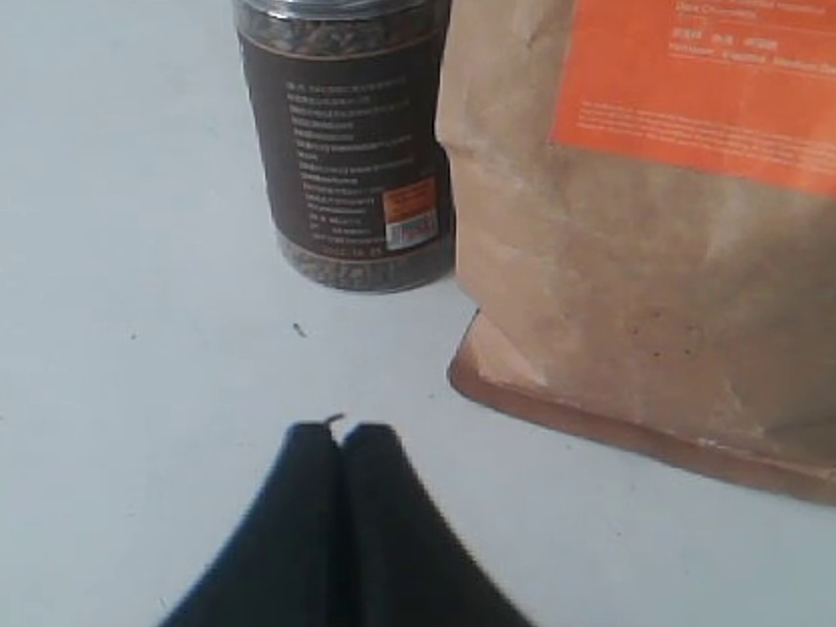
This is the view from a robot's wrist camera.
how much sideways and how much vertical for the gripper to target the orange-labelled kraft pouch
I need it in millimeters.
right 79 and up 24
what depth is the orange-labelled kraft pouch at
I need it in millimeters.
212
